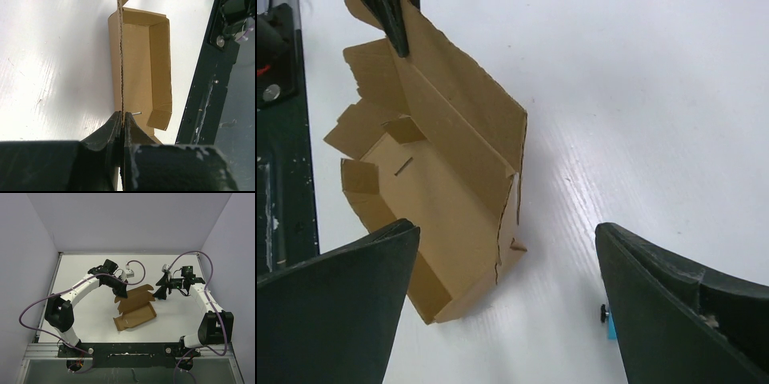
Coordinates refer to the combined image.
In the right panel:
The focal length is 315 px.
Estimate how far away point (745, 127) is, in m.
0.306
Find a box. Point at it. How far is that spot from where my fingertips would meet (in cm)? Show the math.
Where the fingertips would meet: at (505, 229), depth ≈ 14.9 cm
Box: at (441, 192), depth ≈ 35.6 cm
Ahead = object depth - fingertip depth = 35.6 - 14.9 = 20.7 cm
Right of the fingertips ≈ -7.6 cm
Down from the fingertips ≈ -1.5 cm
Straight-line distance = √(ahead² + right² + down²) = √(20.7² + (-7.6)² + (-1.5)²) = 22.1 cm
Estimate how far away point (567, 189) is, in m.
0.327
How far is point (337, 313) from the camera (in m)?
0.081
